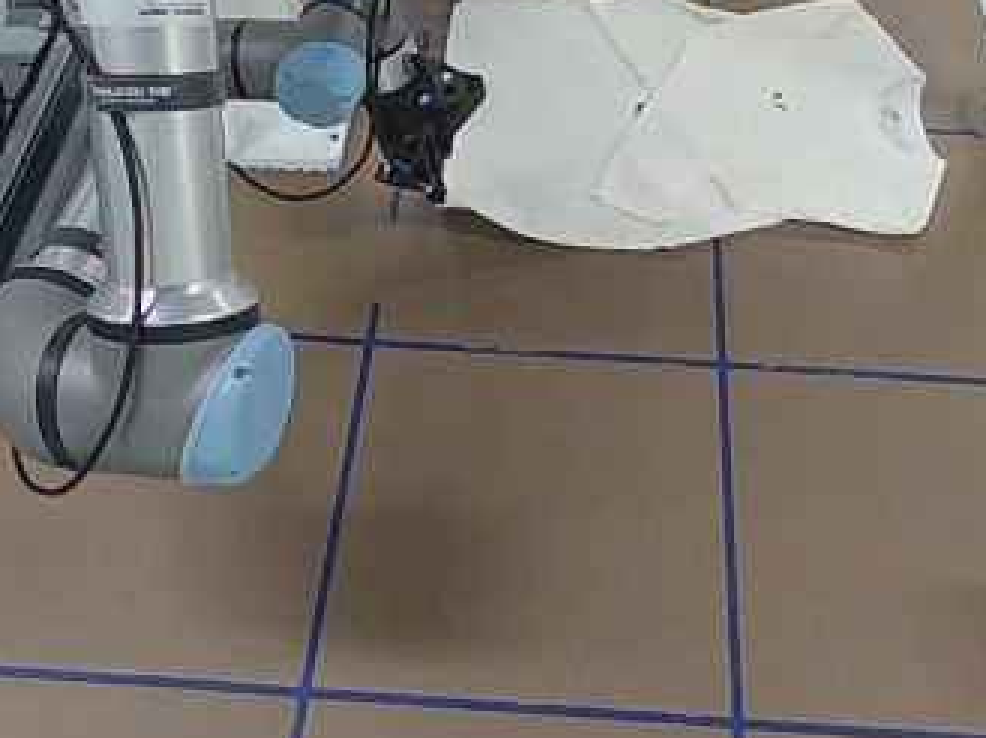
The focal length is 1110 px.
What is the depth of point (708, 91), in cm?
149.1
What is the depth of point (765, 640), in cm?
105.4
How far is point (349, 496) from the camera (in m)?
1.141
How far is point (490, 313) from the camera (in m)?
1.276
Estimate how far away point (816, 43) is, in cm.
155.5
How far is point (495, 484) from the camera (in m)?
1.149
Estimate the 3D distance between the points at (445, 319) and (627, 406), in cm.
23.6
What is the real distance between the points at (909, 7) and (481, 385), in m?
0.913
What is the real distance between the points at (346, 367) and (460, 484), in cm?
19.9
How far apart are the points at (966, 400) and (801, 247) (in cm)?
26.8
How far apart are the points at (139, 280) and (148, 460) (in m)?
0.126
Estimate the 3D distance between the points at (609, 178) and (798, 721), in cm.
69.6
